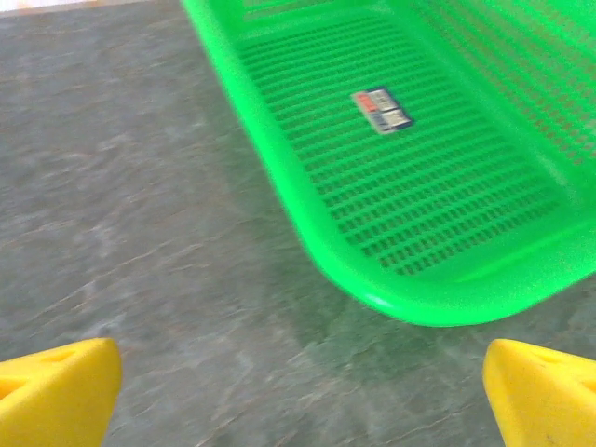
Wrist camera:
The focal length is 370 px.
farther from camera (the small label at (381, 109) vs the point at (33, 326)): The small label at (381, 109).
the point at (49, 401) compared to the point at (266, 101), nearer: The point at (49, 401).
camera range to the point at (338, 107): 12.5 in.
direct distance the point at (351, 155)–the small label at (381, 109): 2.3 in.
depth reading for the point at (142, 235): 10.1 in.
camera range to the point at (345, 104): 12.6 in.
viewer distance to the point at (351, 155): 11.5 in.
